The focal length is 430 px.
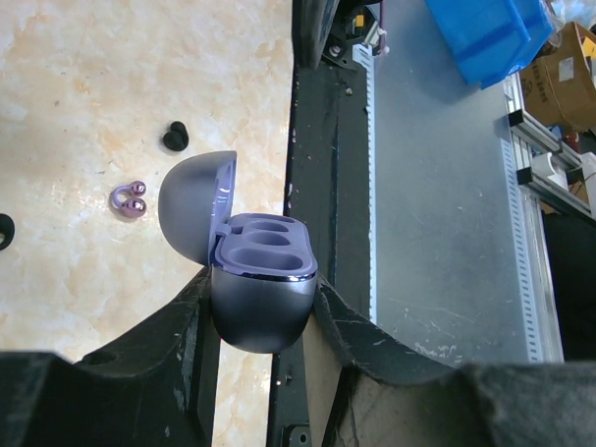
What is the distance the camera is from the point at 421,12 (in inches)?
28.88

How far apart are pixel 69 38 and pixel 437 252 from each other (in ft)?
1.590

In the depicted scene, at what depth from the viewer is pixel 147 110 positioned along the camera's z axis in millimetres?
357

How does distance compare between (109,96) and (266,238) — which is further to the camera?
(109,96)

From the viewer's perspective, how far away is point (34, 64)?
0.995 feet

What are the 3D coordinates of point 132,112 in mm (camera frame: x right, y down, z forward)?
(-140, -94, 346)

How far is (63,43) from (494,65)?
2.144 feet

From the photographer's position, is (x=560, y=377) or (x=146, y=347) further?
(x=146, y=347)

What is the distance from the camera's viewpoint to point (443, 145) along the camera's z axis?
2.175 feet

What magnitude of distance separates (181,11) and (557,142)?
810 millimetres

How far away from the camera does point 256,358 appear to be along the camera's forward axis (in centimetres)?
36.8

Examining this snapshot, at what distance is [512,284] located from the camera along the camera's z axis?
69.1 centimetres

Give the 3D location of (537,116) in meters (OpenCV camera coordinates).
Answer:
(1.600, -0.720, 2.990)

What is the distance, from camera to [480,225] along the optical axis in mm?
675

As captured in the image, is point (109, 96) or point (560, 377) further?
point (109, 96)

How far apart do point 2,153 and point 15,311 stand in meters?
0.109

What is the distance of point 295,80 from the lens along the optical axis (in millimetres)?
495

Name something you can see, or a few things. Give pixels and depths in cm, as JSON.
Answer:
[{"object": "glossy lilac charging case", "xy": [261, 319], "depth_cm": 10.2}, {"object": "wireless bluetooth earbuds", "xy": [129, 200], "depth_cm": 32.0}, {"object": "marbled beige table", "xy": [63, 79], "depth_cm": 31.5}, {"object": "black bud", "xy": [175, 137], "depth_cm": 35.6}]
